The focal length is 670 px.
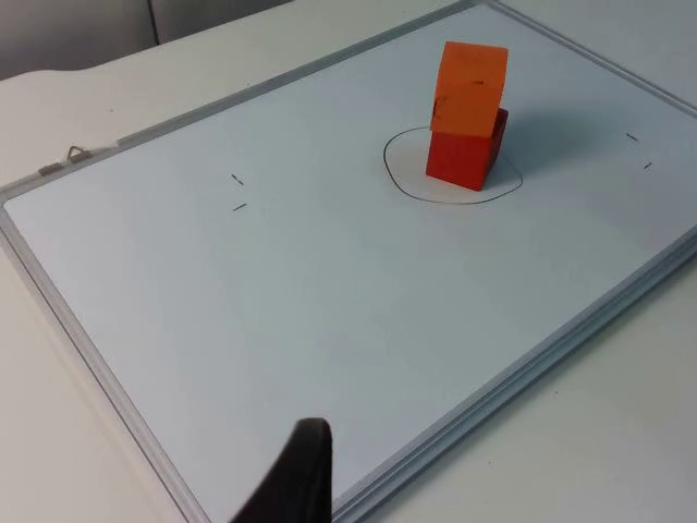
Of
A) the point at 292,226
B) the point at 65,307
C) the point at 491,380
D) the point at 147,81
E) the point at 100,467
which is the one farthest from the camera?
the point at 147,81

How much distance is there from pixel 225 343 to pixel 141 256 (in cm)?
10.9

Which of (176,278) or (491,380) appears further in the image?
(176,278)

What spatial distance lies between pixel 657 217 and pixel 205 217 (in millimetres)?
370

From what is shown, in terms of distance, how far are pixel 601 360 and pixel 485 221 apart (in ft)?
0.47

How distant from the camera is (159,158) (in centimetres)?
59.0

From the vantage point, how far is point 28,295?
0.49 metres

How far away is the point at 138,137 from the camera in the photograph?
0.61 metres

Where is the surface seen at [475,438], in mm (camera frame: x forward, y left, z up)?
(422, -78, -104)

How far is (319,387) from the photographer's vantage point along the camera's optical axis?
0.44 metres

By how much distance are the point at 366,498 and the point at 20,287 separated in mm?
298

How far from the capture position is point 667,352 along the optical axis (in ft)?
1.54

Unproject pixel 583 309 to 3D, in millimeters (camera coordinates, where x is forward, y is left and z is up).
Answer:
(488, -168, -26)

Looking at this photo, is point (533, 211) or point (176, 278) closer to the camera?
point (176, 278)

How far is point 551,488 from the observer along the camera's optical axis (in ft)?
1.32

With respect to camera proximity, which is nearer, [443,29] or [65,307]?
[65,307]

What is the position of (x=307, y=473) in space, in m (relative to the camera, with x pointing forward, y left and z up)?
(0.090, 0.006, -0.027)

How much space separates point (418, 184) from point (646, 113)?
25.2cm

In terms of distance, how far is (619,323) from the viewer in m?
0.48

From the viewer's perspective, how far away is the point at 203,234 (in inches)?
20.81

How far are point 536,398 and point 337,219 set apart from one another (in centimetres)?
20.9

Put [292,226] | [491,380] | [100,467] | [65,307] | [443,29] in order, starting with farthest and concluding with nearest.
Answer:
[443,29] > [292,226] > [65,307] > [491,380] > [100,467]

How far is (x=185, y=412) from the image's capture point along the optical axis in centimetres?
42.7
